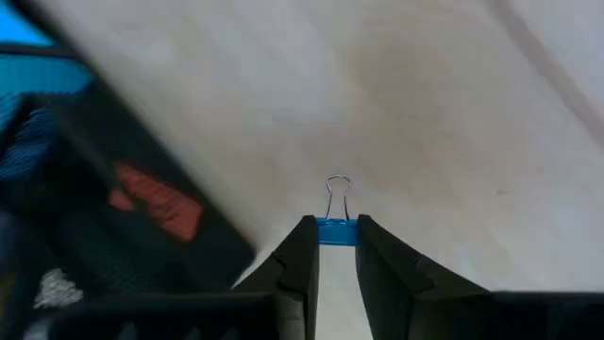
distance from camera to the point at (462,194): 4.7 inches
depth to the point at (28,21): 5.4 inches
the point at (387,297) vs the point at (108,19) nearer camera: the point at (387,297)
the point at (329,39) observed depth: 4.5 inches
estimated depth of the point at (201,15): 4.9 inches
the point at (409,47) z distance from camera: 4.3 inches
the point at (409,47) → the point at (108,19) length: 5.1 inches
